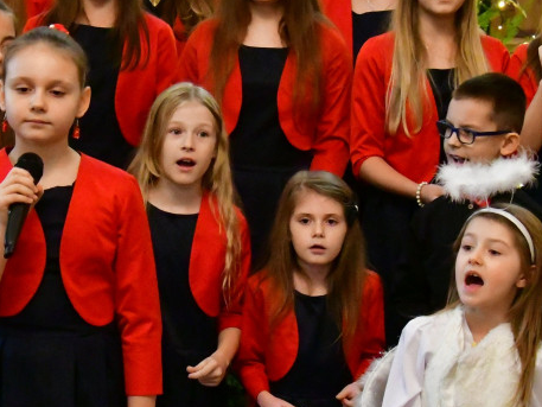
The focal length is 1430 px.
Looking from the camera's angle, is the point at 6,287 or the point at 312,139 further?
the point at 312,139

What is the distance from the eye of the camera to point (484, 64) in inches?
151

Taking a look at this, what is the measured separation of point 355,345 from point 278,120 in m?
0.75

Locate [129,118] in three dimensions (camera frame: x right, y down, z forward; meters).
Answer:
(-0.38, -0.23, 3.87)

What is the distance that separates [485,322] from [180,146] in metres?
0.85

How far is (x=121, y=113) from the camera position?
3.86m

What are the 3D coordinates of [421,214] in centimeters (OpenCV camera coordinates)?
(36, 3, 343)

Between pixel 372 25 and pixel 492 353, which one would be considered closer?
pixel 492 353

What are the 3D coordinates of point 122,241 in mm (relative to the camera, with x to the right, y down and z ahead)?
(-298, 76, 2867)

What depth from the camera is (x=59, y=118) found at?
2.76 meters

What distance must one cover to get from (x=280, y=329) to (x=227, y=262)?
20 centimetres

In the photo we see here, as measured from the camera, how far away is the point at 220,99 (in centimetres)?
384

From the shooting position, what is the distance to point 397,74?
3.80 meters

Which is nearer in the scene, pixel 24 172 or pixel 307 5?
pixel 24 172

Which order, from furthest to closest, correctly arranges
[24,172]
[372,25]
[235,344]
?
[372,25]
[235,344]
[24,172]

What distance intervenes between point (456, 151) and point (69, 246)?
3.42 ft

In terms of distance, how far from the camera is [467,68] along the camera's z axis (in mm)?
3820

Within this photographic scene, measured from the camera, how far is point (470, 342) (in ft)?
9.79

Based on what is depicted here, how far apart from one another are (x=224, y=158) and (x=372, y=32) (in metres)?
0.94

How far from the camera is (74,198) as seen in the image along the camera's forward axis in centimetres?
281

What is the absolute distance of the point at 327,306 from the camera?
341 centimetres

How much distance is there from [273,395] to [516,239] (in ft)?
2.43

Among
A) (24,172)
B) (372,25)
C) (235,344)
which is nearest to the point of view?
(24,172)
